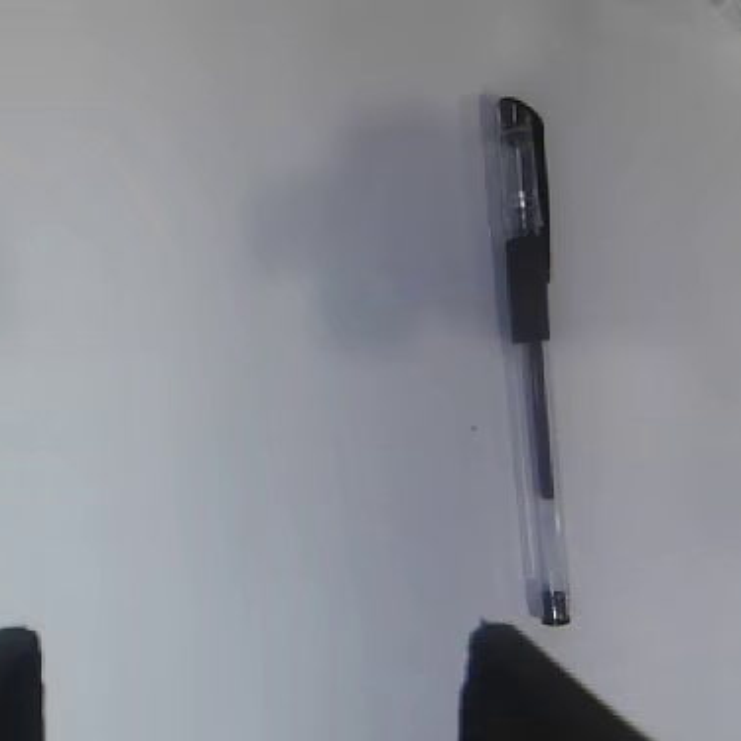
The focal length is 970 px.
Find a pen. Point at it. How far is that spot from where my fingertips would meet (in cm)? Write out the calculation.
Where the fingertips would meet: at (253, 696), depth ≈ 12.0 cm
Pen: at (521, 133), depth ≈ 27.3 cm
Ahead = object depth − fingertip depth = 27.3 − 12.0 = 15.3 cm
Right of the fingertips ≈ 7.8 cm
Down from the fingertips ≈ -11.8 cm
Distance = √(ahead² + right² + down²) = √(15.3² + 7.8² + (-11.8)²) = 20.8 cm
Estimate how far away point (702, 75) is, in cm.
28.1
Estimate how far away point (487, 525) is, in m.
0.286
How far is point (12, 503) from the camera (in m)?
0.277
